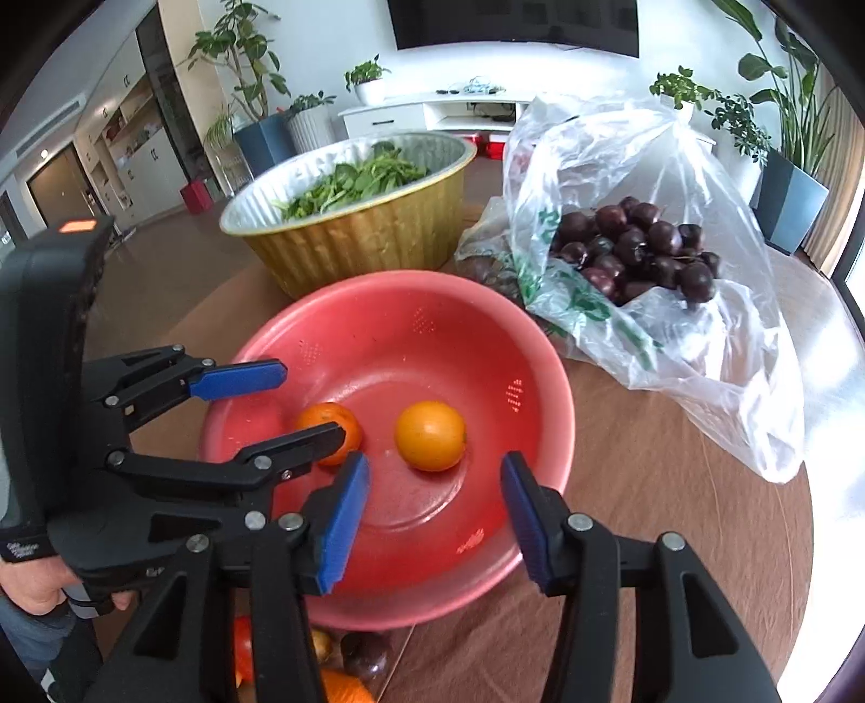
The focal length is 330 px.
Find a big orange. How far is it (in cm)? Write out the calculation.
Location: (431, 430)
Endpoints: (394, 436), (466, 436)
Span in the image = 466 - 394 = 72 px
Actual span: about 3.7 cm
Depth = focal length * actual span / span in the image = 330 * 3.7 / 72 = 17.0 cm
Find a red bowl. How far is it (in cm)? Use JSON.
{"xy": [377, 345], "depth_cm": 22.3}
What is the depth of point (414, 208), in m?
0.217
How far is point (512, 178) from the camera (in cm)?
20.0
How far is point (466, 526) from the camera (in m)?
0.149
